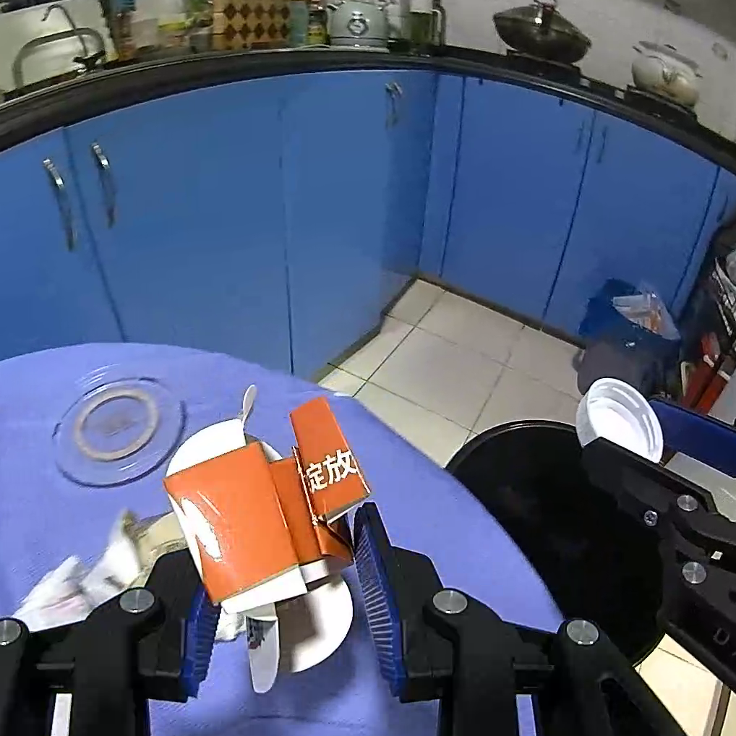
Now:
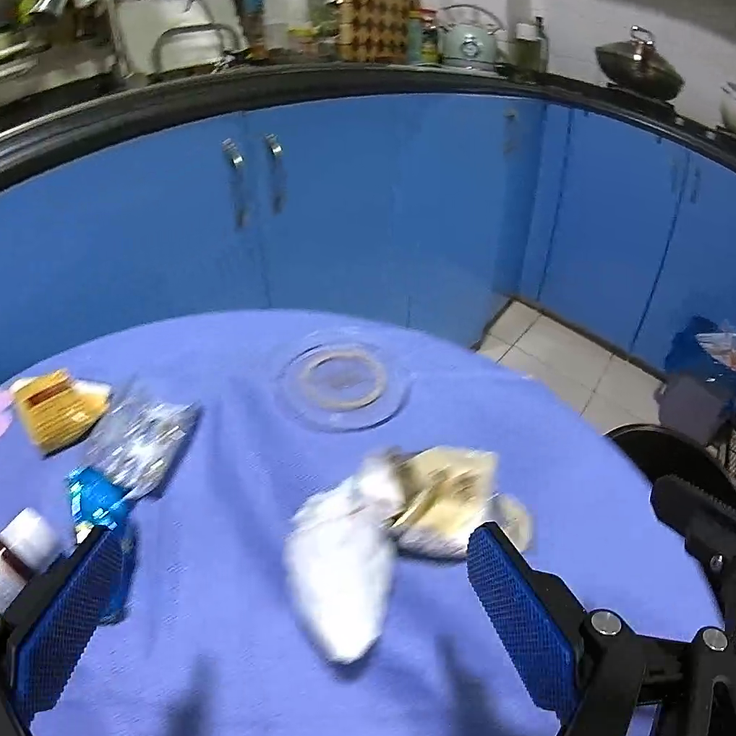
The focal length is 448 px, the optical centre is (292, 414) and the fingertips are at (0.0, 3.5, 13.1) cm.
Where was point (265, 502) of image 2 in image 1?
[19, 573]
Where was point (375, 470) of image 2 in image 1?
[117, 539]
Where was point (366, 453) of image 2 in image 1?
[118, 514]
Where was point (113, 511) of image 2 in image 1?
out of view
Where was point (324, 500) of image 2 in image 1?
[44, 583]
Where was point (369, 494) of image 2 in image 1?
[98, 572]
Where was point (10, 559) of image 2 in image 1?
out of view
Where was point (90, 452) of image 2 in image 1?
out of view
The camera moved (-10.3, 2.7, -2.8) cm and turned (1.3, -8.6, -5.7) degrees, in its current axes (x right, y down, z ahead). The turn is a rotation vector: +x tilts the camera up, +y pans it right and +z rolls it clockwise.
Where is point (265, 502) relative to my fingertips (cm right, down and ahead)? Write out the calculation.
Match in image 1: (19, 573)
Lens distortion: too large to triangulate
Depth by eye ≈ 23.4 cm
Right of the camera = (x - centre x) * depth / focal length = (265 - 292) * 23.4 / 448 = -1.4 cm
Down from the camera = (y - centre y) * depth / focal length = (502 - 414) * 23.4 / 448 = 4.6 cm
Offset = (right, down, depth) - fingertips = (-1.4, 4.6, 23.4) - (0.0, 3.5, 13.1) = (-1.4, 1.1, 10.3) cm
Between the fingers? no
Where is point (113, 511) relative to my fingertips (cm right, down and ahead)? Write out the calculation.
Match in image 1: out of view, so can't triangulate
Depth by eye ≈ 19.7 cm
Right of the camera ≈ -8.5 cm
Down from the camera ≈ 4.6 cm
Offset = (right, down, depth) - fingertips = (-8.5, 4.6, 19.7) - (0.0, 3.5, 13.1) = (-8.5, 1.1, 6.6) cm
Between the fingers? no
